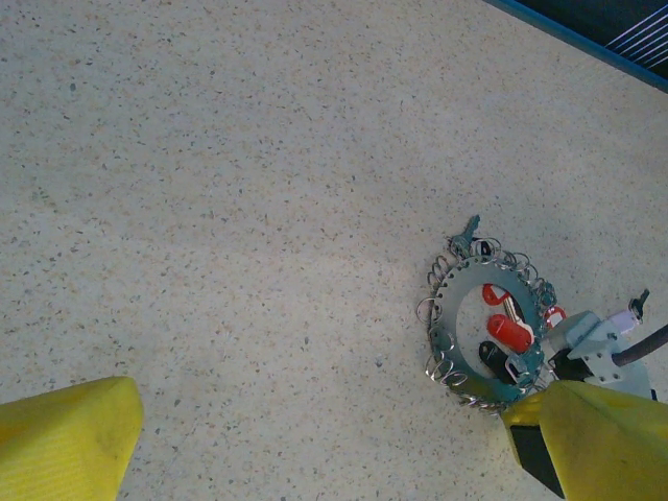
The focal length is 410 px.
Estimate the distance between the camera and the spot at pixel (429, 124). Use cm. Just the number. 40.1
Say whether the spot at pixel (576, 227) sits closer to the lens than the spot at pixel (467, 445) does. Reply YES or NO. NO
What's the distance to the spot at pixel (370, 475) from the camera position? Use cm. Just the number. 29.9
What's the distance to the spot at pixel (566, 416) from the camera position? Use cm. Just the number. 8.4
The spot at pixel (152, 428): more than 30 centimeters from the lens or not? Reply YES or NO. NO
